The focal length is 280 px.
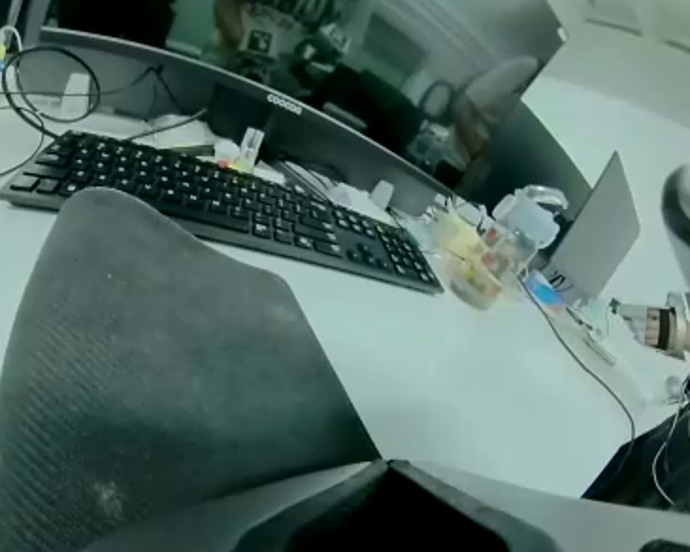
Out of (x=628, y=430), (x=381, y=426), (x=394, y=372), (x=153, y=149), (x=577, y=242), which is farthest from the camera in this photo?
(x=577, y=242)

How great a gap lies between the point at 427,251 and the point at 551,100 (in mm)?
3422

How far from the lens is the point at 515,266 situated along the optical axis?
1.191ft

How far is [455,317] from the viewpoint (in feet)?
1.072

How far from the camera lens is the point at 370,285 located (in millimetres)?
288

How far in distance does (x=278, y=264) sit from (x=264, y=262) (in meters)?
0.012

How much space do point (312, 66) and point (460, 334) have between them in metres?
0.359

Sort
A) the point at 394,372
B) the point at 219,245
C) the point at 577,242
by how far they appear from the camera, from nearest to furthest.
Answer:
the point at 394,372
the point at 219,245
the point at 577,242

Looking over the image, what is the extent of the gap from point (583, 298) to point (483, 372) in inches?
40.44

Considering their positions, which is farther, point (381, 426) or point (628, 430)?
point (628, 430)

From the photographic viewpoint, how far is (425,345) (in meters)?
0.244

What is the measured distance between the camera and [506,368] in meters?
0.284

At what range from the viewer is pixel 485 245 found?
375 millimetres

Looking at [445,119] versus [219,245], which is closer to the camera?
[219,245]

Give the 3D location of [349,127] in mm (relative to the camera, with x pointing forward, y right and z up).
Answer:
(374, 3, 201)

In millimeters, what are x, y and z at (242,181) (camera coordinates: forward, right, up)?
(287, -105, 97)

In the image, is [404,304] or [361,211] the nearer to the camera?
[404,304]

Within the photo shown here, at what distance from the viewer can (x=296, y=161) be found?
50.3cm

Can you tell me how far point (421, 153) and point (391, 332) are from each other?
31.6 cm

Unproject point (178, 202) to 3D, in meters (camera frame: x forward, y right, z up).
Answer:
(0.217, -0.133, 0.061)

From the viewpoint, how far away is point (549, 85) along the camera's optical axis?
2.509 metres

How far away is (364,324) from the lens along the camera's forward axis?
22.9cm

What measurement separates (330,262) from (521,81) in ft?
1.424
